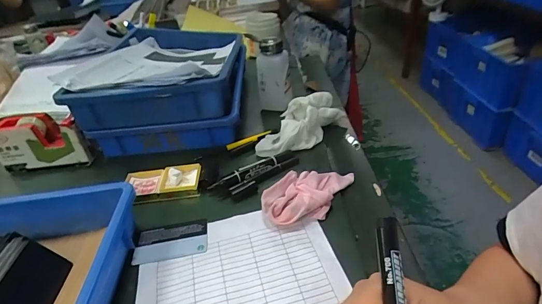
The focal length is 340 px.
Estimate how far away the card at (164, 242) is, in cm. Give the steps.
Endpoints: (133, 251), (207, 236)
Physical size ~ 9.0 cm
Size in the image = sqrt((207 - 133)**2 + (251 - 236)**2) = 76 px
Depth = focal length * physical size / size in the image = 340 * 9.0 / 76 = 40.3 cm
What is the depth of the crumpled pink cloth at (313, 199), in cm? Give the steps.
Endpoints: (266, 222), (353, 173)
Physical size ~ 12.9 cm
Size in the image = sqrt((353 - 266)**2 + (222 - 173)**2) = 100 px
Depth = focal length * physical size / size in the image = 340 * 12.9 / 100 = 43.9 cm
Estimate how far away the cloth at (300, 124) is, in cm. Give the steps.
Endpoints: (328, 91), (268, 156)
Physical size ~ 14.6 cm
Size in the image = sqrt((328 - 268)**2 + (156 - 91)**2) = 88 px
Depth = focal length * physical size / size in the image = 340 * 14.6 / 88 = 56.4 cm
